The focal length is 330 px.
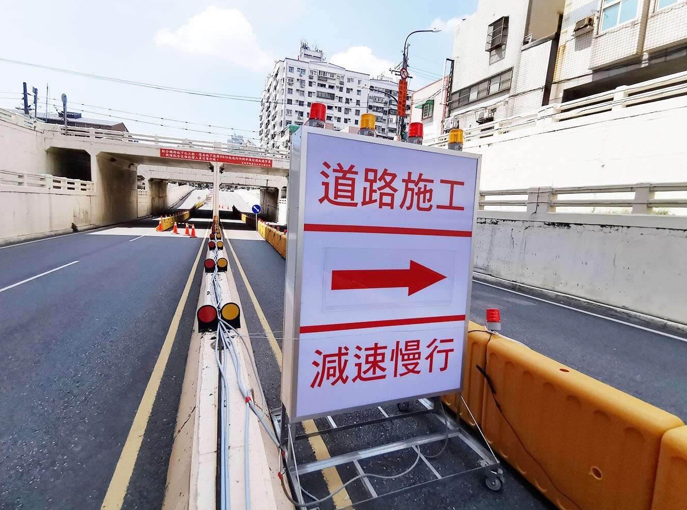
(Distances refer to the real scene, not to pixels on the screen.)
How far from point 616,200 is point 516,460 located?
24.7ft

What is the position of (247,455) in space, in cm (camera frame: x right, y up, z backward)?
(-59, -123, -203)

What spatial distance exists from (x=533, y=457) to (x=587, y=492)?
1.38 feet

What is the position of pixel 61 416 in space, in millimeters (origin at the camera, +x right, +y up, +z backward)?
(-2750, -1577, -3219)

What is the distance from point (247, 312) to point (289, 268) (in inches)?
180

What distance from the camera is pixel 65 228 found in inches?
727

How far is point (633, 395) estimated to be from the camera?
13.2ft

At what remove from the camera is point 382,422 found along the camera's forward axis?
10.9 feet

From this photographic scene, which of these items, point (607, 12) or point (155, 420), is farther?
point (607, 12)

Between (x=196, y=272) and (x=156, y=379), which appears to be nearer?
(x=156, y=379)

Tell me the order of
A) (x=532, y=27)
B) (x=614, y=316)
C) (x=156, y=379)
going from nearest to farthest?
(x=156, y=379) < (x=614, y=316) < (x=532, y=27)

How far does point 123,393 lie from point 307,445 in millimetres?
2227

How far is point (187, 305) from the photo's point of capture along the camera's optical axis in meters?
6.81

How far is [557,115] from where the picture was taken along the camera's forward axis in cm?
1525

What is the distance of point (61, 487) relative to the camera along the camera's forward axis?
242 cm

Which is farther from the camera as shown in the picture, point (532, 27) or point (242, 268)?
point (532, 27)

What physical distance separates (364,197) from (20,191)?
18.8 m

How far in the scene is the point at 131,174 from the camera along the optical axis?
104ft

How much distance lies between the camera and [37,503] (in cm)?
228

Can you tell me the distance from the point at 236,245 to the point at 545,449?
1702cm

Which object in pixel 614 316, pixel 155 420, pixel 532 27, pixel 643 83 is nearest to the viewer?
pixel 155 420

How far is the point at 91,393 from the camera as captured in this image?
3.65 m

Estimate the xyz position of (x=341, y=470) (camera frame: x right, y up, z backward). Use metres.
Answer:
(-0.01, -1.77, -2.72)
